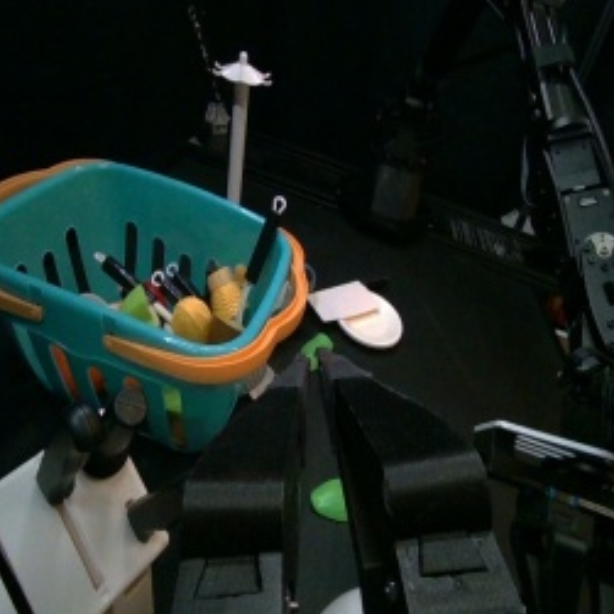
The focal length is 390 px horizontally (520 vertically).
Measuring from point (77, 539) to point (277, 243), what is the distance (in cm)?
25.0

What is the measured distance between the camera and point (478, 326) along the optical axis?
1.992ft

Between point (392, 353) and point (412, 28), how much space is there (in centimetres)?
58.5

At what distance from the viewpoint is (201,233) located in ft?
1.446

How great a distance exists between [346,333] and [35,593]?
0.404m

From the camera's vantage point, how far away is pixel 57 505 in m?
0.187

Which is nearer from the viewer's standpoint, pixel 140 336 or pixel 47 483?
pixel 47 483

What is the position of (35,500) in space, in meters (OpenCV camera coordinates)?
(-0.131, 0.070, 0.183)

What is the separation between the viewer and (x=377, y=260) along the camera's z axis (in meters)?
0.671

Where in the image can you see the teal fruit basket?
(140, 284)

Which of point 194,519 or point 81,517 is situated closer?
point 194,519

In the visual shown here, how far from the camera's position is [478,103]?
0.851 meters

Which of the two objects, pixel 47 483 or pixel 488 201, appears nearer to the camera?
pixel 47 483

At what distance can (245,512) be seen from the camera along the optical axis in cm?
7.0

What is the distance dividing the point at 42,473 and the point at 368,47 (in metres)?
0.873

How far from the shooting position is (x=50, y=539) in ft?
0.597

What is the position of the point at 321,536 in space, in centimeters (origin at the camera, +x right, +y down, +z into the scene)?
(1.3, 15.3, 33.9)

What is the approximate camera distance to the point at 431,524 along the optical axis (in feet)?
0.232
